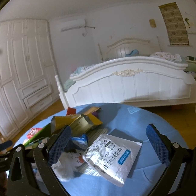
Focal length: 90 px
The tabletop located at column 152, row 120 appears at a camera distance of 8.3 in.
The estimated depth of the white mailer located at column 114, row 156 from the camera is 5.3 in.
Measured from the camera, the closer of the round worktop located at column 137, row 120 and the air conditioner located at column 73, row 25 is the round worktop.
Seen from the camera, the point at column 103, row 64 lies at a depth of 35.5 in.
Comparing how far the point at column 107, row 25 and the point at column 168, row 96 are from the camera, the farther is the point at column 107, row 25.
The vector from the air conditioner located at column 73, row 25 to the white mailer located at column 114, row 156 has a length of 135.0 in.
